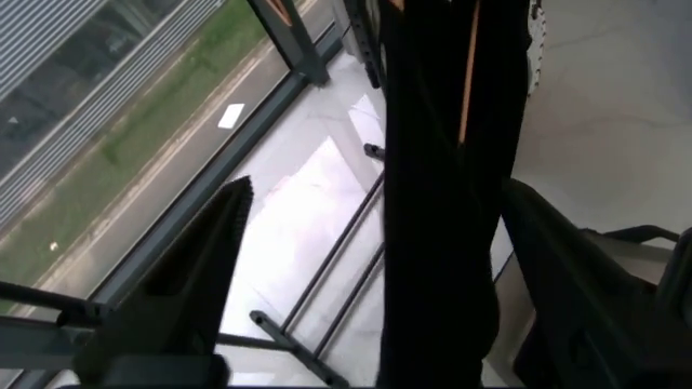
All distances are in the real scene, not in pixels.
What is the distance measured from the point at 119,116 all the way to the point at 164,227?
47.0 cm

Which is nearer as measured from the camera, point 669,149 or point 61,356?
point 669,149

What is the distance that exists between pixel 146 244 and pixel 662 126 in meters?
1.80

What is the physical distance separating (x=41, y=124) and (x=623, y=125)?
1.71 m

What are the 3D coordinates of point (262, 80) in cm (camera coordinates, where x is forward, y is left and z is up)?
(151.8, 33.2, 49.9)

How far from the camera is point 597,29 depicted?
1.24 m

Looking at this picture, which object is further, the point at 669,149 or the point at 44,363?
the point at 44,363

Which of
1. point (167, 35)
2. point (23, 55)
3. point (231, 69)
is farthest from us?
point (231, 69)

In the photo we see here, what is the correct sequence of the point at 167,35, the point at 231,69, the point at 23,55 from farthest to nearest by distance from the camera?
the point at 231,69
the point at 167,35
the point at 23,55

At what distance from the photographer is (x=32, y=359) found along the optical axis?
1183 mm

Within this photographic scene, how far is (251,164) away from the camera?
1.48 meters

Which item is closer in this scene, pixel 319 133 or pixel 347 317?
pixel 347 317

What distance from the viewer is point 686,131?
1008 millimetres

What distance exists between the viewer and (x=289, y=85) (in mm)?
1564

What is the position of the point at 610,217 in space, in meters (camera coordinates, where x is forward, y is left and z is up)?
(0.971, -0.754, -0.058)

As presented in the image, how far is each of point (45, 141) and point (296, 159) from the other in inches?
30.88

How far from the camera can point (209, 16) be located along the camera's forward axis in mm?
1223

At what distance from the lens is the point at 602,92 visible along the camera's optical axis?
1136 mm

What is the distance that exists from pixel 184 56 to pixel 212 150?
39.2cm

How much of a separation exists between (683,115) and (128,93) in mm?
1692

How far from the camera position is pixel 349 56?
5.154 ft

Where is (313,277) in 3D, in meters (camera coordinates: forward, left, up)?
(1.177, 0.088, -0.268)

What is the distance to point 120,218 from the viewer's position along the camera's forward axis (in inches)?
51.56
